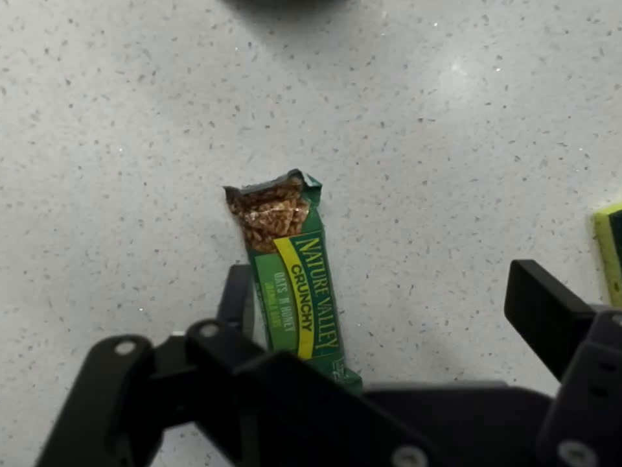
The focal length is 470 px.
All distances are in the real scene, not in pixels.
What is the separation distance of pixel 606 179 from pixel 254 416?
0.253 m

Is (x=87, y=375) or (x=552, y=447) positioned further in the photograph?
(x=87, y=375)

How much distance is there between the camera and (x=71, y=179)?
0.244 metres

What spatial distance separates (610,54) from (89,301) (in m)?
0.308

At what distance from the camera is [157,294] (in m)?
0.260

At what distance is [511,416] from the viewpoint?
0.288 ft

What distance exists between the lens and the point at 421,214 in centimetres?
26.2

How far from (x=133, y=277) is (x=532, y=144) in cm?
22.8

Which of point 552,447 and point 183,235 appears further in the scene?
point 183,235

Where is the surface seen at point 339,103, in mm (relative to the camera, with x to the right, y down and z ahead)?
(15, -68, 247)

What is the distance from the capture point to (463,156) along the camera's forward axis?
0.257 m

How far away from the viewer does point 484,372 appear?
28.4 cm

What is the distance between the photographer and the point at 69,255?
0.252 meters

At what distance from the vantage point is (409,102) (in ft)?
0.818

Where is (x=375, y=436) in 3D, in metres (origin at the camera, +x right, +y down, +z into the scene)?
(0.010, 0.031, 0.074)

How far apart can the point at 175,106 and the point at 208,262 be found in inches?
3.33

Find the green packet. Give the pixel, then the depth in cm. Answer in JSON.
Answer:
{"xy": [299, 285], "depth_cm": 23.9}

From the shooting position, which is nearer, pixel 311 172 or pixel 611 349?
pixel 611 349
